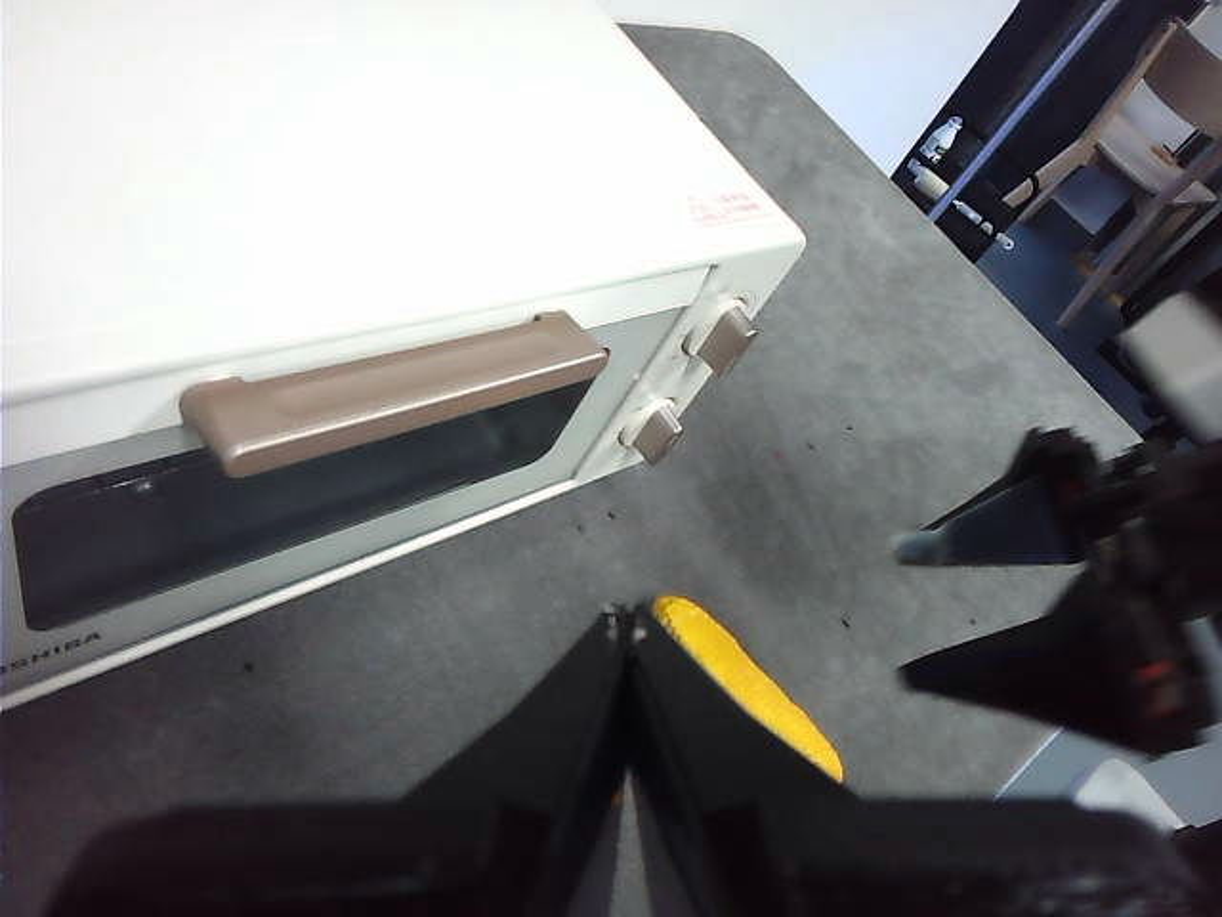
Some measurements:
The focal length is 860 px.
Along its longest axis, the handle at column 277, row 421 measures 5.2 inches.
The distance from the camera to the handle at column 277, row 421 is 9.2 inches.
Measured from the camera, the cream-white toaster oven at column 371, row 276 is 10.4 inches away.
Measured point to point, the handle at column 277, row 421 and the cream-white toaster oven at column 371, row 276 are 2.2 inches apart.
